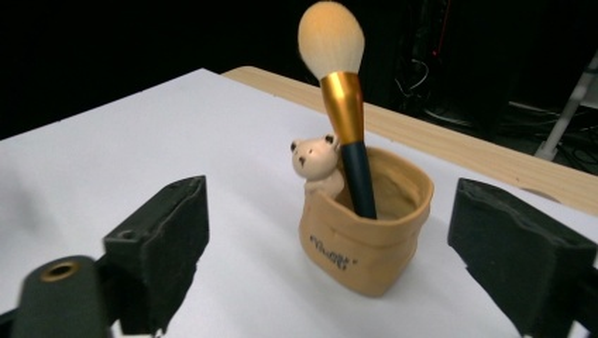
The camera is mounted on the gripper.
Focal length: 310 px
<question>More than 1.1 centimeters wide: is that true of the gold ferrule?
A. Yes
B. No</question>
<answer>A</answer>
<question>How long is the gold ferrule, measured along its longest visible side?
A. 1.4 centimeters
B. 0.8 centimeters
C. 2.6 centimeters
D. 4.7 centimeters</question>
<answer>D</answer>
<question>how far away is the gold ferrule from the camera in this shot
A. 33.8 centimeters
B. 6.8 centimeters
C. 11.6 centimeters
D. 19.8 centimeters</question>
<answer>D</answer>
